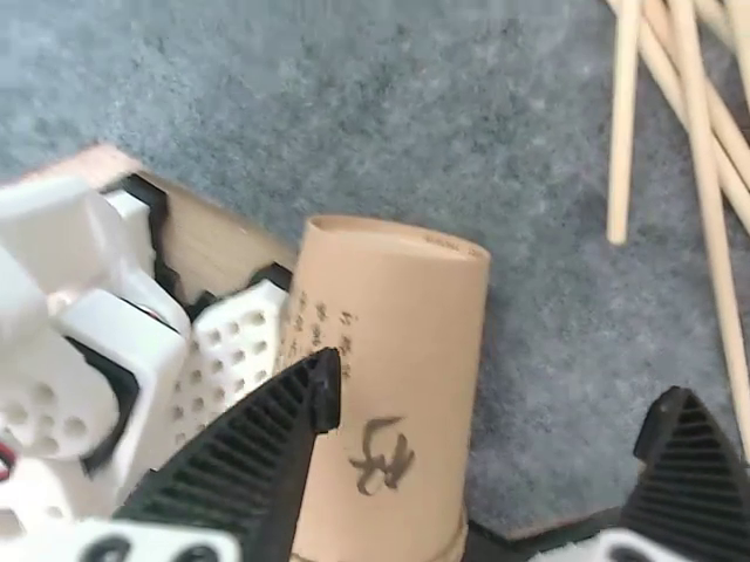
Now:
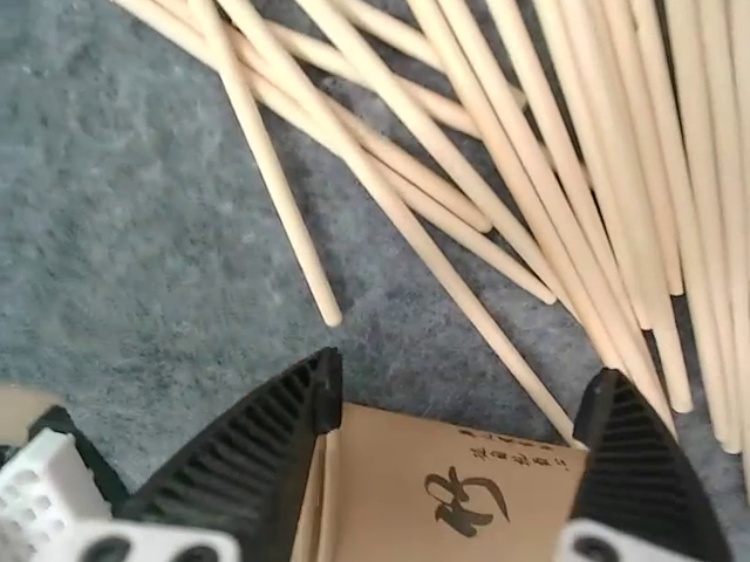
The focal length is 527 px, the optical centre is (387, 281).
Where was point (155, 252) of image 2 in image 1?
[451, 134]
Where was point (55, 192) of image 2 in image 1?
[389, 53]
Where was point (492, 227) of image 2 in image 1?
out of view
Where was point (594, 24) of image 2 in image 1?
out of view
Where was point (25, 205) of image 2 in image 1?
[354, 57]
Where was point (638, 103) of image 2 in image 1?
out of view
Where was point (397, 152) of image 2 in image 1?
[715, 98]
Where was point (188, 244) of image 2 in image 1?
[484, 134]
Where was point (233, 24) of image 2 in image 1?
out of view
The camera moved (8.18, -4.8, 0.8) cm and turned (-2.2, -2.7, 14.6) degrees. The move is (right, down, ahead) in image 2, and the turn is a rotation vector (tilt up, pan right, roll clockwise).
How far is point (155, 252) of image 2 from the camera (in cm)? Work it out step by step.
Same point in image 1: (451, 134)
Lens distortion: small
With the camera's turn undone = (451, 134) rotated by (2.2, 2.7, -14.6) degrees = (434, 96)
Parallax in x = 434 - 155 = 279 px
Pixels from centre = 434 - 387 = 47 px
Depth = (focal length × move right - pixels from centre × move ahead) / parallax = (527 × 8.18 - 47 × 0.8) / 279 = (4310.86 - 37.6) / 279 = 4273.26 / 279 = 15.3 cm
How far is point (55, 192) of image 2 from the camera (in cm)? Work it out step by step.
Same point in image 1: (389, 53)
Lens distortion: small
With the camera's turn undone = (389, 53) rotated by (2.2, 2.7, -14.6) degrees = (353, 33)
Parallax in x = 353 - 55 = 298 px
Pixels from centre = 353 - 387 = -34 px
Depth = (focal length × move right - pixels from centre × move ahead) / parallax = (527 × 8.18 - (-34) × 0.8) / 298 = (4310.86 - (-27.2)) / 298 = 4338.06 / 298 = 14.6 cm
